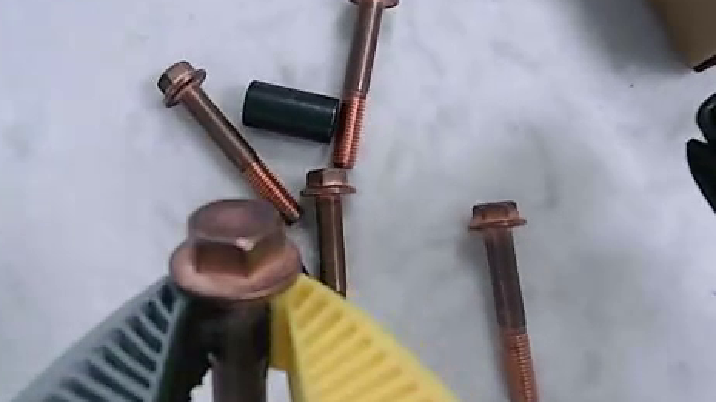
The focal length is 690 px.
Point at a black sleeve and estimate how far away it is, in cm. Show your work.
Location: (288, 110)
Endpoints: (243, 102), (337, 122)
Size in the image = sqrt((337 - 243)^2 + (122 - 102)^2) = 96 px
Actual size: about 3.6 cm
Depth = focal length * actual size / size in the image = 690 * 3.6 / 96 = 25.9 cm
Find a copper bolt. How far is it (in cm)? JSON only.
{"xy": [237, 361], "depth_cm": 11.6}
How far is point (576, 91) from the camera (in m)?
0.266
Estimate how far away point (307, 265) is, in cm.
26.4
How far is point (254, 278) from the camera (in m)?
0.114
